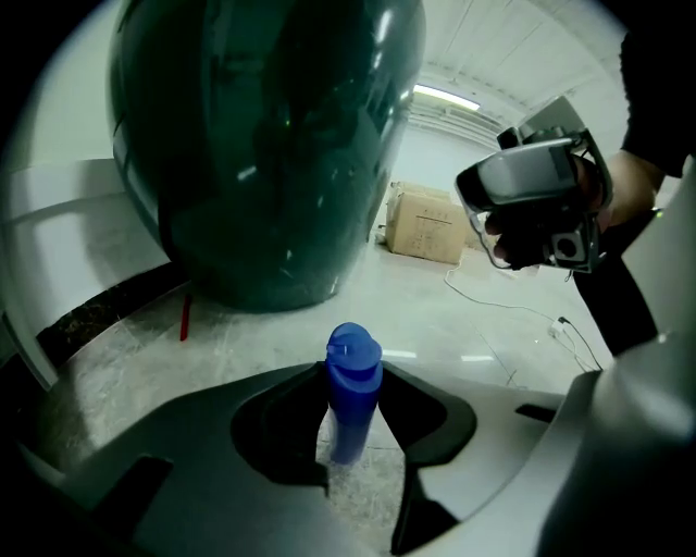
sensor-to-slim blue bottle distance ... 3.4 in
true distance the cardboard box @ (425, 227) to the spot at pixel (484, 276) ... 22.1 in
